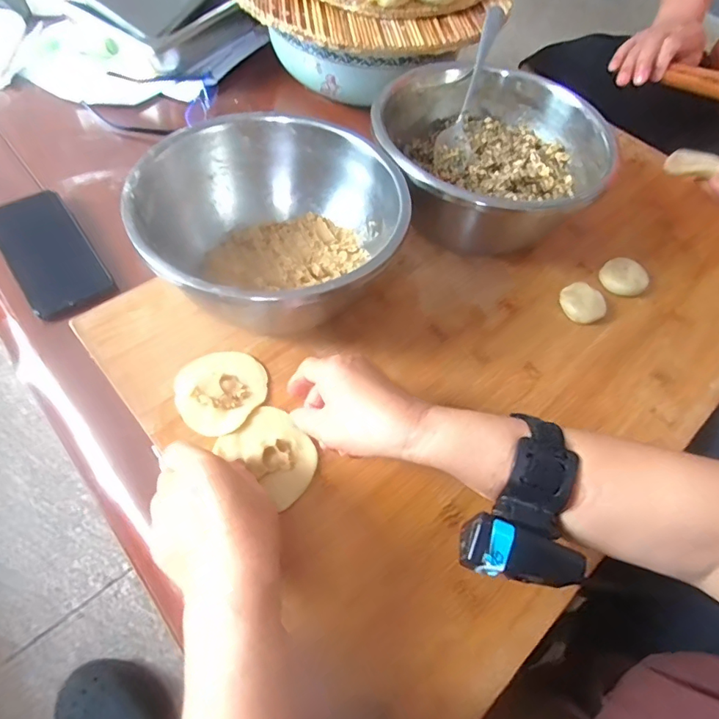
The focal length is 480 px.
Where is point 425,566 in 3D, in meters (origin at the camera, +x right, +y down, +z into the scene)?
(0.048, 0.151, 0.347)

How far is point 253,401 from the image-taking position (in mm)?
401

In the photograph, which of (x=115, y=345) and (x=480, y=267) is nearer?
(x=115, y=345)

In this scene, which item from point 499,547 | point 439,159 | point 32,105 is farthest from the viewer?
point 32,105

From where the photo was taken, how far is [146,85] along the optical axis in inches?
25.31

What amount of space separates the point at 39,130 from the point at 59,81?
3.83 inches

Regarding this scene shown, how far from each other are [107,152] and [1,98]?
179mm

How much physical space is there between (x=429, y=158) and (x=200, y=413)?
1.298 ft

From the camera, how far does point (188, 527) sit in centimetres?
29.4

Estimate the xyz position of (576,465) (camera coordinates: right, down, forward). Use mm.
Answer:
(131, 64, 287)

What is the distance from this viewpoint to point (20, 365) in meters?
0.440

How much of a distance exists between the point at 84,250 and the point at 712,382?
0.639 m

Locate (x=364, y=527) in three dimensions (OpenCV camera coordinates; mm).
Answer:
(4, 125, 355)

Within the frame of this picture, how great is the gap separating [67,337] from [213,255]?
153 mm

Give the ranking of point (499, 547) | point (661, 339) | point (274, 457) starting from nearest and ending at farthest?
point (499, 547) → point (274, 457) → point (661, 339)

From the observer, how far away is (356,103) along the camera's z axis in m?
0.645

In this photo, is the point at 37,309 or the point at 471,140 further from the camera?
the point at 471,140

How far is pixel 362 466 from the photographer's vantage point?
0.376 meters

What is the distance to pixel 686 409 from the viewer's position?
441 millimetres

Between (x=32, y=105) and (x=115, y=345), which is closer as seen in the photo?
(x=115, y=345)

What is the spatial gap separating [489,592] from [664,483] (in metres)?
0.142

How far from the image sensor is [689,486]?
0.272 m

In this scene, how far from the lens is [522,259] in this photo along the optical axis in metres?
0.528
